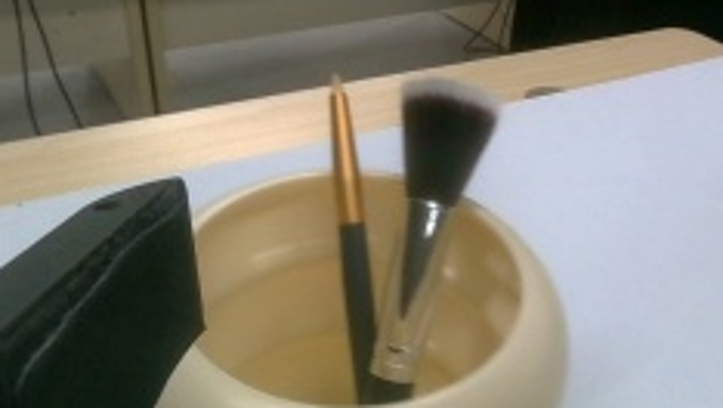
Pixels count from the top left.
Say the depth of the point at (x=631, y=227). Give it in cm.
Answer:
33.5
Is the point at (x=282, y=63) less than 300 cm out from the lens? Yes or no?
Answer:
Yes
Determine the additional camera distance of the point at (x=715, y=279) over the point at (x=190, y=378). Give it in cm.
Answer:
17.1
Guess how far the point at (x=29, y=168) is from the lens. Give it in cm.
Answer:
39.0
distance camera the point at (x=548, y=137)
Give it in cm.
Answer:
40.7
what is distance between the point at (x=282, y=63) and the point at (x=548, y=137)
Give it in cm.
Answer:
145.1
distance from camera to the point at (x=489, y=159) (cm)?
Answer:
38.3
